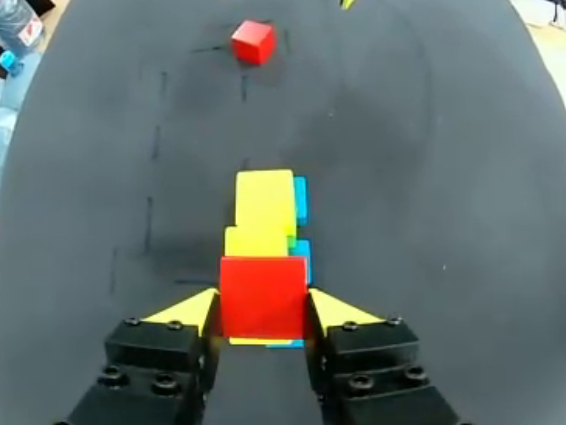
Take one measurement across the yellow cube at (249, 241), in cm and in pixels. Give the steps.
Physical size ≈ 3.2 cm
Endpoints: (225, 241), (287, 241)
Size in pixels = 287 - 225 = 62 px
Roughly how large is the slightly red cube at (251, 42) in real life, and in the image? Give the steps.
Physical size ≈ 4.3 cm
Endpoints: (231, 37), (274, 48)
Size in pixels = √((274 - 231)² + (48 - 37)²) = 44 px
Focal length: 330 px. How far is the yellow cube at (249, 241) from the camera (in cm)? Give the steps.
Distance from the camera = focal length × physical size / size in pixels = 330 × 3.2 / 62 = 17.0 cm
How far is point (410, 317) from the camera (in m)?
0.214
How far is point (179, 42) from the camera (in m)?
0.342
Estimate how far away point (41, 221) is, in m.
0.277
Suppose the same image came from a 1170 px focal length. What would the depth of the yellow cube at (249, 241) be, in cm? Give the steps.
Distance from the camera = focal length × physical size / size in pixels = 1170 × 3.2 / 62 = 60.4 cm
